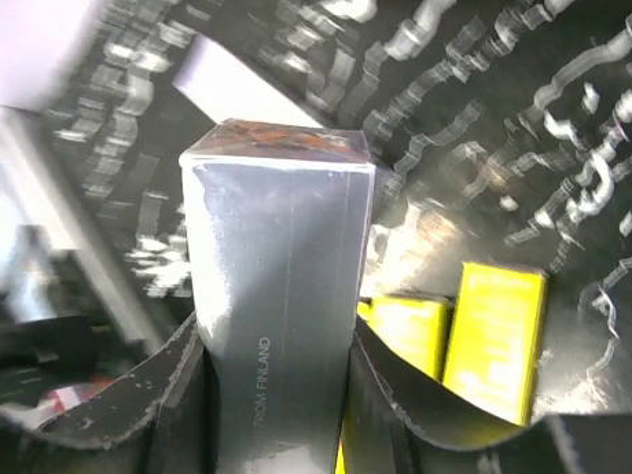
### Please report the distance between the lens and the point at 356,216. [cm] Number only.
10.0

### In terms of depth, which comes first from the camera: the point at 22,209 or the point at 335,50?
point at 335,50

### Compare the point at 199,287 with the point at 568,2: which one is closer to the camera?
point at 199,287

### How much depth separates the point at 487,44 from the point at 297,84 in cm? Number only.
6.8

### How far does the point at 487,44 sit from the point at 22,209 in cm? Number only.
49.9

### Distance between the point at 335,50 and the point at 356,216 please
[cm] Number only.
30.3

